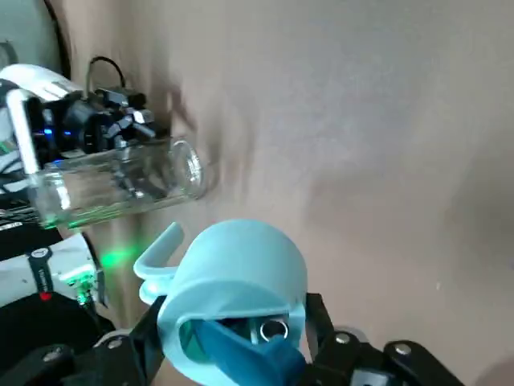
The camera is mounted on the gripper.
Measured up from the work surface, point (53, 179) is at 0.146 m.
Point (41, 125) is 0.134 m above the work surface.
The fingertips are 0.118 m off the work surface.
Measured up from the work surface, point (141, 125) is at 0.059 m.
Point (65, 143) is 0.118 m above the work surface.
